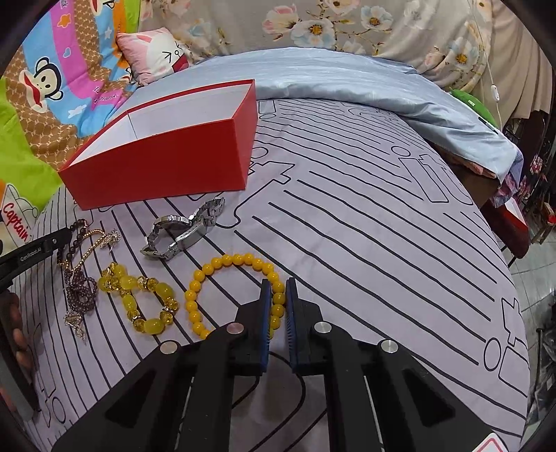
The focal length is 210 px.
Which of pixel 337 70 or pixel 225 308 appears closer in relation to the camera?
pixel 225 308

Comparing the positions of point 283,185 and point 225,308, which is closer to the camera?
point 225,308

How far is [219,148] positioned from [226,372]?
0.486ft

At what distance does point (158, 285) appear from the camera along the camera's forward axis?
0.12 meters

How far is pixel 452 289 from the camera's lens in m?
0.11

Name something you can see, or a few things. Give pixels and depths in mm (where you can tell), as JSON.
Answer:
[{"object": "yellow bead bracelet", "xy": [222, 264]}, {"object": "yellow crystal bracelet", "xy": [139, 299]}, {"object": "blue quilt", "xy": [348, 80]}, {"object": "purple bead string", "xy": [82, 289]}, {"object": "steel watch", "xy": [184, 233], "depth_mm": 149}]

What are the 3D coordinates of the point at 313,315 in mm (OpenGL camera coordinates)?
(14, -34, -84)

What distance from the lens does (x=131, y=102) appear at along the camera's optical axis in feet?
1.39

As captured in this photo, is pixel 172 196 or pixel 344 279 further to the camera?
pixel 172 196

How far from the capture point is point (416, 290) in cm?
11.8

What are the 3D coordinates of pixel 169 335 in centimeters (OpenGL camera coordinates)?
(-6.8, -6.2, -11.0)

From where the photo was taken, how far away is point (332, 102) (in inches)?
13.75

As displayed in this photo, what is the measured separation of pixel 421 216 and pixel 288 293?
0.446 feet

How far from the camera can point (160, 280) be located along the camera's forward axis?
0.443 ft

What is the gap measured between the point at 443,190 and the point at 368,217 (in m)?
0.11

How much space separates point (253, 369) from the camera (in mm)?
61

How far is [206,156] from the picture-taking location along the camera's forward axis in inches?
6.15

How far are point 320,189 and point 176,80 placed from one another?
70.7cm
